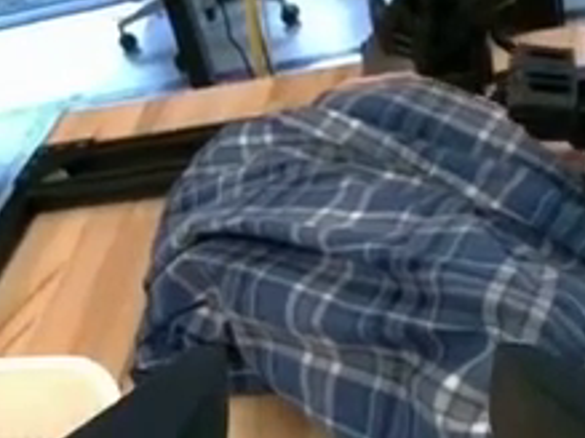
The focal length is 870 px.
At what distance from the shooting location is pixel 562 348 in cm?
36.3

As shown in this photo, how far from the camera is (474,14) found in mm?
559

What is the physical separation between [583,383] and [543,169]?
0.362m

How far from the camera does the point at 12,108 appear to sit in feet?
10.784

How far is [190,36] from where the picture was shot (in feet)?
8.216

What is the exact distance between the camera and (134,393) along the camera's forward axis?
0.089 metres

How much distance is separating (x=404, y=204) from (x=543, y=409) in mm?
322

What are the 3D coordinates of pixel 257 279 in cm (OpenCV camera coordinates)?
(-1.7, 2.9, 41.7)

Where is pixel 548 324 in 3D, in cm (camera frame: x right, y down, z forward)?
(10.6, 4.4, 36.0)

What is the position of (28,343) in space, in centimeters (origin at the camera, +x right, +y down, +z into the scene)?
(-19.1, 9.0, 61.6)

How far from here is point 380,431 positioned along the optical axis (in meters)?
0.376

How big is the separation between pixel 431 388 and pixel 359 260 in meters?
0.070

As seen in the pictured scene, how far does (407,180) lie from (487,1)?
0.625 ft

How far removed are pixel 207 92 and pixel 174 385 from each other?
2.655 feet

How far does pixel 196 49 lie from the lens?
2.533 metres

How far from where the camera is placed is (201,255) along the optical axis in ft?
1.439

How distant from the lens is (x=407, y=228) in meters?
0.396
